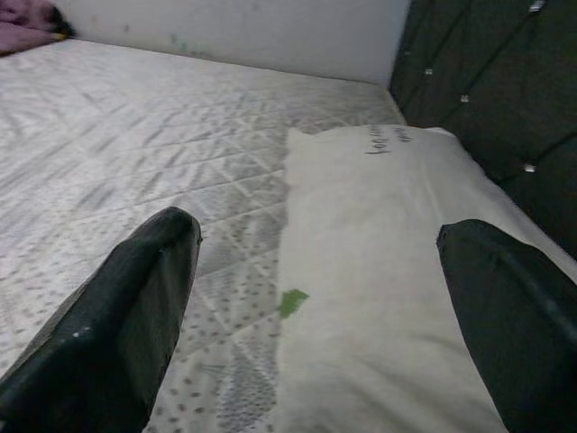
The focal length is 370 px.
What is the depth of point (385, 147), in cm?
54.0
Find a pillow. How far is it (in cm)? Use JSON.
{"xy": [514, 299], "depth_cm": 7.1}
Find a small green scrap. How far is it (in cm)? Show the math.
Location: (293, 298)
Endpoints: (279, 312), (300, 291)
Size in pixels = √((300 − 279)² + (312 − 291)²) = 30 px
Real size ≈ 3.2 cm
Distance from the camera = focal length × real size / size in pixels = 370 × 3.2 / 30 = 39.5 cm
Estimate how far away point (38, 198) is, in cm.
60.4
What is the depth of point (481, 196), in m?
0.43
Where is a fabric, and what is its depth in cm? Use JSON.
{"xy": [375, 360], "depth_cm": 30.1}
